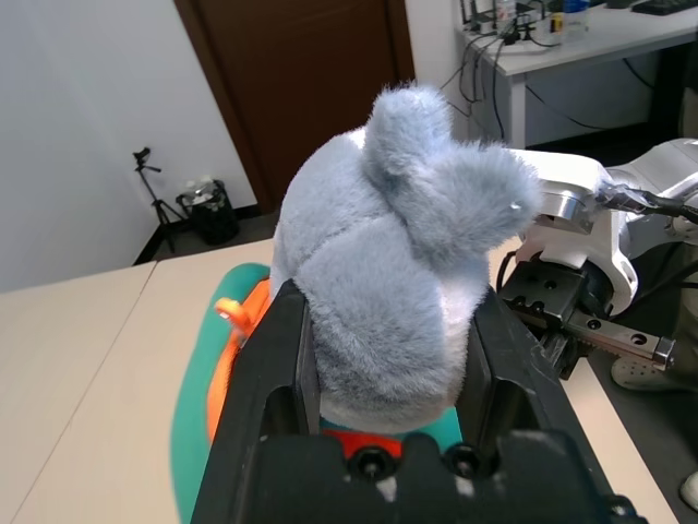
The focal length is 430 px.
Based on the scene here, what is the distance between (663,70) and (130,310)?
2799 millimetres

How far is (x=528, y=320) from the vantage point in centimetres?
22.1

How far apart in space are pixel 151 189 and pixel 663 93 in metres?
2.980

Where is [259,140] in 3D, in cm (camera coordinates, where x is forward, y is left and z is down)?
(247.3, 54.4, -72.1)

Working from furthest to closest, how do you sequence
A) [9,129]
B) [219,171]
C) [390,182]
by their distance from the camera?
1. [219,171]
2. [9,129]
3. [390,182]

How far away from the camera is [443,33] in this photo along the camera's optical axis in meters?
2.142

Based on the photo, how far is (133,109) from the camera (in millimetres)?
2323

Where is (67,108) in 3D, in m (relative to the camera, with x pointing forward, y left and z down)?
(2.136, 1.447, -0.791)

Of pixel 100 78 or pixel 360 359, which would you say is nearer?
pixel 360 359

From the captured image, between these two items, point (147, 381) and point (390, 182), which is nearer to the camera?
point (390, 182)

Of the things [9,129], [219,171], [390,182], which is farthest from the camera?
[219,171]

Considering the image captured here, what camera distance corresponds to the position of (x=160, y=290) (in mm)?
699

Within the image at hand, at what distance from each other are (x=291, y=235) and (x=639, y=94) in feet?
9.688

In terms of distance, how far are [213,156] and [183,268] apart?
76.61 inches

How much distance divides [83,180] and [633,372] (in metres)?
2.484

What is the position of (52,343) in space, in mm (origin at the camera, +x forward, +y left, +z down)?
(644, 457, 119)

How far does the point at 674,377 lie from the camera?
1.128m

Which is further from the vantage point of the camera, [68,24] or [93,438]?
[68,24]

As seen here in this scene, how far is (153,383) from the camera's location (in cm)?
53.1

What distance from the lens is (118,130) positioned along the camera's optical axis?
2.387m

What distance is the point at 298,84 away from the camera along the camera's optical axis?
7.499 feet

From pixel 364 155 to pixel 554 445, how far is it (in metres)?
0.070

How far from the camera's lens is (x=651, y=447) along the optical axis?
1.078 meters
